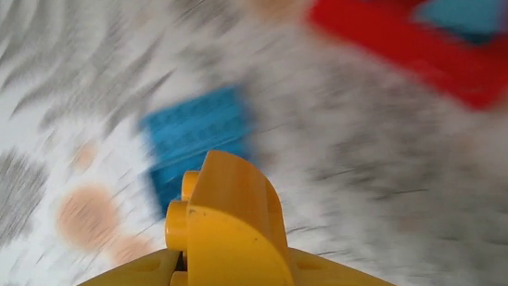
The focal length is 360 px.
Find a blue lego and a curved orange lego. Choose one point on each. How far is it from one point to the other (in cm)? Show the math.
Blue lego: at (198, 139), depth ≈ 21.9 cm
Curved orange lego: at (235, 214), depth ≈ 6.2 cm
Offset across the image ≈ 1.9 cm
Depth offset = 21.9 − 6.2 = 15.7 cm
Total distance = √(offset across the image² + depth offset²) = √(1.9² + 15.7²) = 15.8 cm
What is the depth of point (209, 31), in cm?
24.8
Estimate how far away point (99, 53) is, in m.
0.248
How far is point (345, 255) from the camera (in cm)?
22.8
